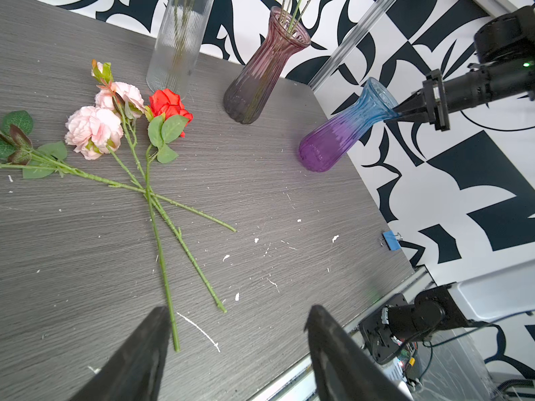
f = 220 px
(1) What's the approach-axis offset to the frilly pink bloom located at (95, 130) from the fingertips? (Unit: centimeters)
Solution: 26.6 centimeters.
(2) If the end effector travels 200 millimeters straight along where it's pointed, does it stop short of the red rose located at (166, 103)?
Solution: Yes.
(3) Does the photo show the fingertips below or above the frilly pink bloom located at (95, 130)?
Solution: Below.
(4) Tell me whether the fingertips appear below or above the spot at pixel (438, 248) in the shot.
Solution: Below.
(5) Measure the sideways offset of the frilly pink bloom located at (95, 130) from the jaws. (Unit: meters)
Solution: Left: 0.199 meters.
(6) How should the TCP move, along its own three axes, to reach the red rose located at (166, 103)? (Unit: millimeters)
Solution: Left: 119 millimeters; up: 41 millimeters; forward: 361 millimeters.
